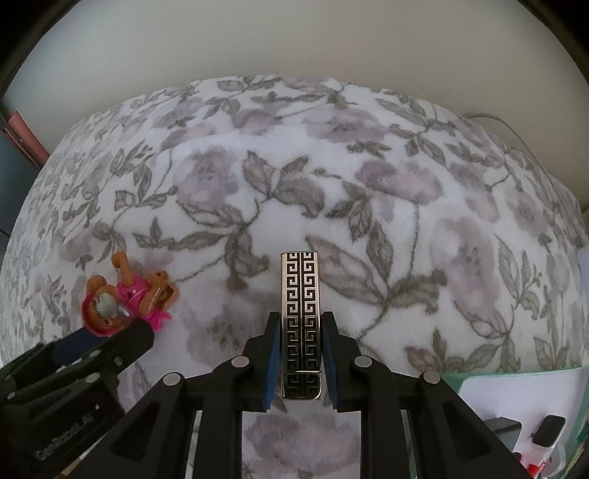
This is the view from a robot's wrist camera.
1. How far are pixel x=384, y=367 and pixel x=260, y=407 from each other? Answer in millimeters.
It comes to 46 millimeters.
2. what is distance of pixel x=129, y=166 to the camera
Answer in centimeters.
Around 18.7 centimeters.
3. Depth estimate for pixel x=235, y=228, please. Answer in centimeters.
The depth is 14.8 centimeters.
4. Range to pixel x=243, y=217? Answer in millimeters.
It's roughly 150 millimeters from the lens.
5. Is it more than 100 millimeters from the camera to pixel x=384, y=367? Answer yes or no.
No.
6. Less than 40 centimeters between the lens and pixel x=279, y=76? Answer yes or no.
Yes.
